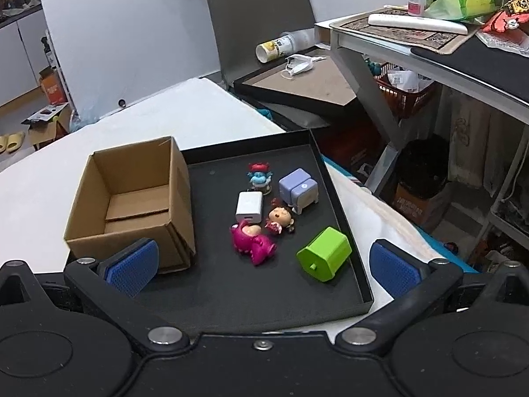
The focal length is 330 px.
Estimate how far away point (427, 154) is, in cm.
83.8
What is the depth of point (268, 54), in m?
0.99
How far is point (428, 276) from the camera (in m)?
0.08
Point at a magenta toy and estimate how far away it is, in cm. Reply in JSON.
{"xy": [251, 243], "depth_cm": 43.1}
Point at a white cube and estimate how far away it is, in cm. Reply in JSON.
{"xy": [249, 206], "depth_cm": 48.7}
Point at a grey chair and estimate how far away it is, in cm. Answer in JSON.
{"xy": [253, 15], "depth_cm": 100.8}
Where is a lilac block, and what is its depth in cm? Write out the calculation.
Pixel: (298, 189)
Opposite edges: (287, 174), (309, 205)
Apparent size = √((309 − 287)² + (205 − 174)²) = 38 px
True size ≈ 5.6 cm
Distance from the camera = focal length × true size ÷ apparent size = 330 × 5.6 ÷ 38 = 48.6 cm
